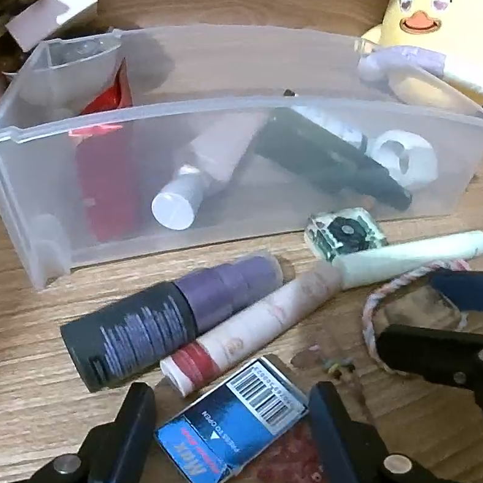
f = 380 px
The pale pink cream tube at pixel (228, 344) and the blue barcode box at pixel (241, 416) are 2.6 centimetres apart.
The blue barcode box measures 2.7 centimetres across.
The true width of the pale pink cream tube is 1.5 centimetres.
